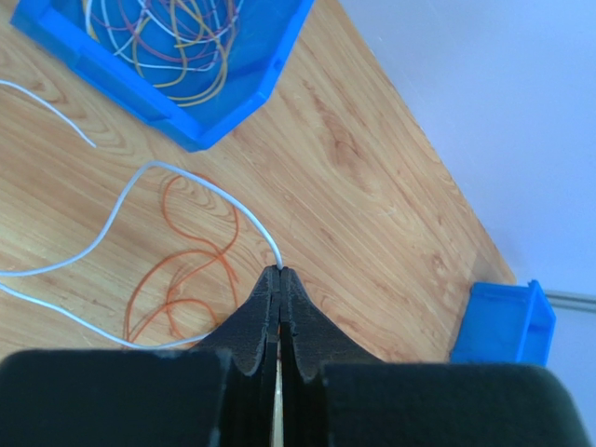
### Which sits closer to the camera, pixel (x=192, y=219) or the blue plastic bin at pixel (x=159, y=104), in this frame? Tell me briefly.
It's the blue plastic bin at pixel (x=159, y=104).

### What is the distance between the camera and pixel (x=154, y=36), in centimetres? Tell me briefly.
Roughly 34.6 centimetres.

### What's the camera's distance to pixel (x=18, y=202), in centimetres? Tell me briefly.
Pixel (x=18, y=202) sits about 28.3 centimetres away.

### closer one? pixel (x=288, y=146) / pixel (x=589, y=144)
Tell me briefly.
Closer: pixel (x=288, y=146)

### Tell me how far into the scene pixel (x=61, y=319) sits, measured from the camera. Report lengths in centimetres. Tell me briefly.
Close to 30.4 centimetres.

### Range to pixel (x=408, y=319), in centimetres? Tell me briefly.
Its depth is about 64.9 centimetres.

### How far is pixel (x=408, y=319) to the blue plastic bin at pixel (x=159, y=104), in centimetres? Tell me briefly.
The distance is about 51.1 centimetres.

